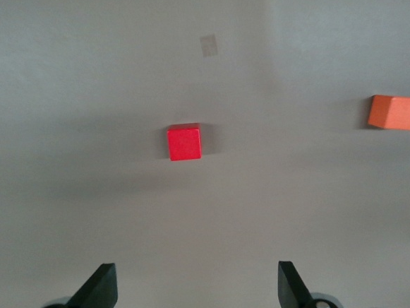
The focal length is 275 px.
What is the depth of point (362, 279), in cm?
57.3
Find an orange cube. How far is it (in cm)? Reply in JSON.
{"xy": [394, 112], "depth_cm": 41.6}
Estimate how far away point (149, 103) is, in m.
0.442
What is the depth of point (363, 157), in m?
0.487
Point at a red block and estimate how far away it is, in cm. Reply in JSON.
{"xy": [184, 143], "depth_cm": 42.2}
